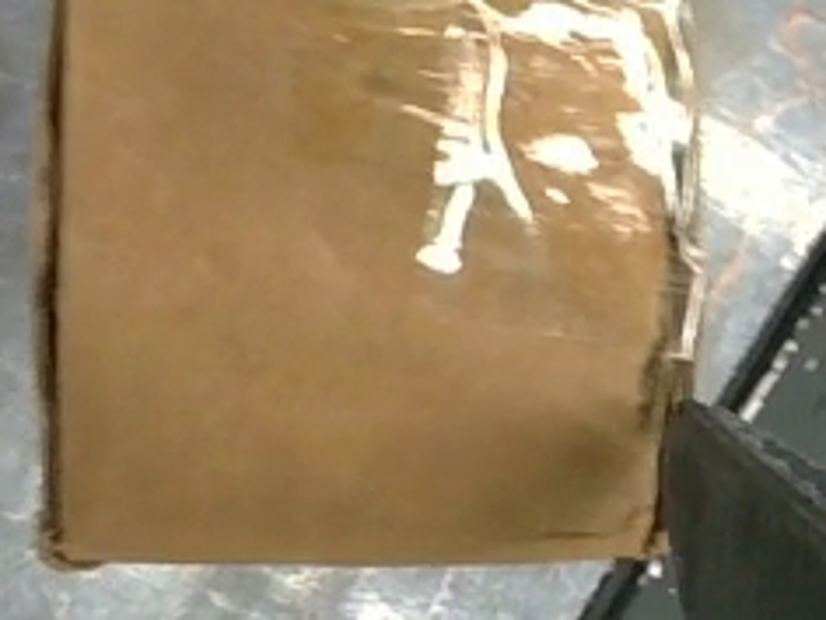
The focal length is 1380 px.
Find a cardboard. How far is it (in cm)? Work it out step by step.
Location: (369, 190)
Edges: (40, 252), (691, 252)
Span in the image = 691 - 40 = 651 px
Real span ≈ 7.3 cm
Depth = focal length · real span / span in the image = 1380 · 7.3 / 651 = 15.5 cm
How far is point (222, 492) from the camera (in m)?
0.15
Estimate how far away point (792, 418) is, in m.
0.39
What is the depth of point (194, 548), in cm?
15.3
